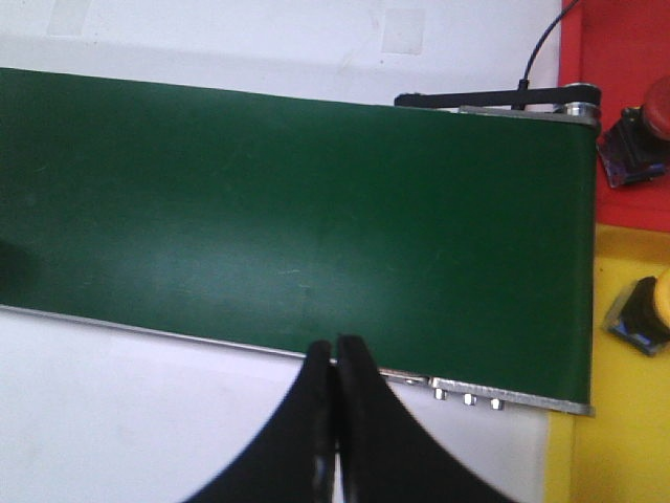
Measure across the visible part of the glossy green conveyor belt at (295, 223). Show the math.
Physical size ~ 14.6 cm
Opposite edges: (283, 348), (307, 100)
Apparent size = sqrt((307 - 283)**2 + (348 - 100)**2) = 249 px
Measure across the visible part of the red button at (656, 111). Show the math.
Physical size ~ 3.0 cm
Opposite edges: (656, 81), (656, 135)
Apparent size = 135 - 81 = 54 px
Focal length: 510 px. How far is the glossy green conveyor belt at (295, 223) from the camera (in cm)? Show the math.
Distance from the camera = focal length * physical size / apparent size = 510 * 14.6 / 249 = 29.9 cm
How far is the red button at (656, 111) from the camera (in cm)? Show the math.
Distance from the camera = focal length * physical size / apparent size = 510 * 3.0 / 54 = 28.3 cm
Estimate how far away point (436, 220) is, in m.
0.283
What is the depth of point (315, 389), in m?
0.089
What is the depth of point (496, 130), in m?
0.294
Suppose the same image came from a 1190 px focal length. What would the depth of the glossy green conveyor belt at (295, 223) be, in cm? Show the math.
Distance from the camera = focal length * physical size / apparent size = 1190 * 14.6 / 249 = 69.8 cm
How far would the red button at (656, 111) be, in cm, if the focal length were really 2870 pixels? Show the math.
Distance from the camera = focal length * physical size / apparent size = 2870 * 3.0 / 54 = 159.4 cm
